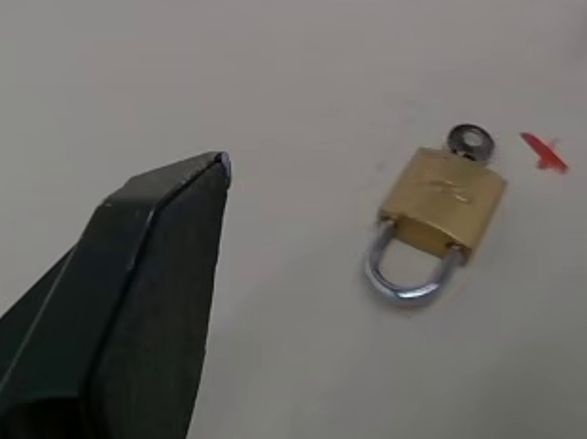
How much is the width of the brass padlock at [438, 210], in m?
In reality, the brass padlock at [438, 210] is 0.023 m wide.

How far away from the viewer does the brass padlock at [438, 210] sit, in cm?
From the lens, the brass padlock at [438, 210] is about 17.2 cm away.

